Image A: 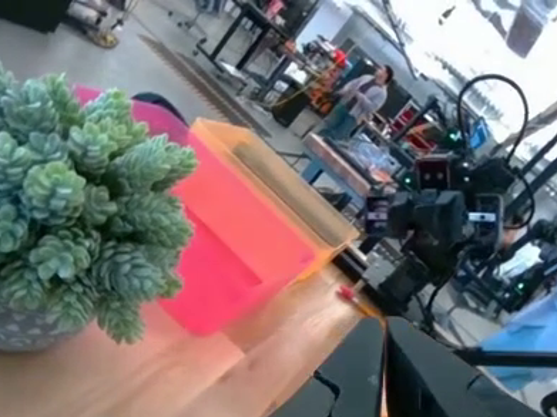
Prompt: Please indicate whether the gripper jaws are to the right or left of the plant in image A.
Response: Right.

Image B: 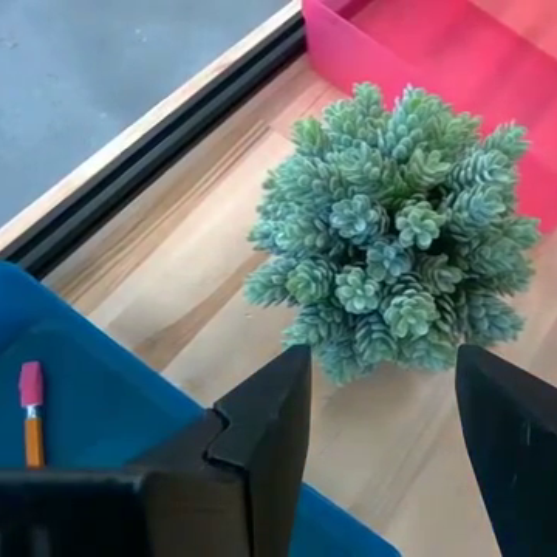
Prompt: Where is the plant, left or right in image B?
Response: Right.

